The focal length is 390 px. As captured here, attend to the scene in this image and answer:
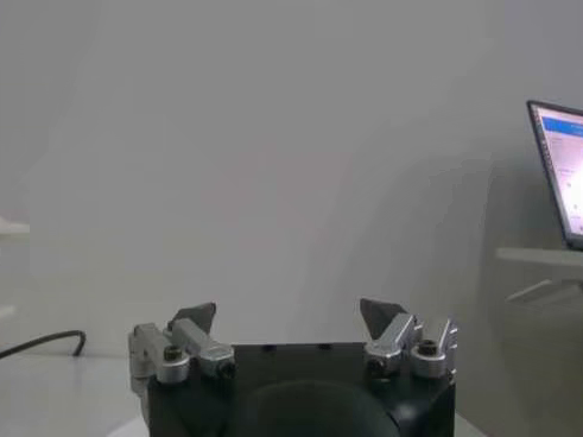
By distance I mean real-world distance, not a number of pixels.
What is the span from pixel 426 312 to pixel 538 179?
0.311 meters

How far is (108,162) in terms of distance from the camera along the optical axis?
0.551m

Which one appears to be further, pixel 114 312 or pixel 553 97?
pixel 553 97

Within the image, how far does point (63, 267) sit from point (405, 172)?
0.538 meters

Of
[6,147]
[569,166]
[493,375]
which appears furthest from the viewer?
[493,375]

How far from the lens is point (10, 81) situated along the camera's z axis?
525 mm

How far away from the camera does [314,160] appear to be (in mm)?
613

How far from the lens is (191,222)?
1.882 feet

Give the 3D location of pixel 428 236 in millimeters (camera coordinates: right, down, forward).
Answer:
(225, 31, 650)

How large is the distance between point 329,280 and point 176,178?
0.920 feet

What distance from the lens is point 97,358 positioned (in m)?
0.545

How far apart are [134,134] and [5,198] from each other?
0.645 feet

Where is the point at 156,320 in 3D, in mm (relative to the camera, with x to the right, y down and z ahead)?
(-198, 149, 564)

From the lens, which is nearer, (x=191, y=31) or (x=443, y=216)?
(x=191, y=31)

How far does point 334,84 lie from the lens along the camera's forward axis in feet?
2.030

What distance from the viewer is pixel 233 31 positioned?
1.916 feet

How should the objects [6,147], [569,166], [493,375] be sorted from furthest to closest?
[493,375], [569,166], [6,147]

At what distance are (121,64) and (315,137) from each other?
0.301 metres

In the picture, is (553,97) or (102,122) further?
(553,97)

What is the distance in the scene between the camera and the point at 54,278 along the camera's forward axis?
0.537 m

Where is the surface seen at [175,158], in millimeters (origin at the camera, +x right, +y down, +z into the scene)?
(-171, -87, 569)

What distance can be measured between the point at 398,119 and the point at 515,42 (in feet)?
0.863

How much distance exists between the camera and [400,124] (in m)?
0.643
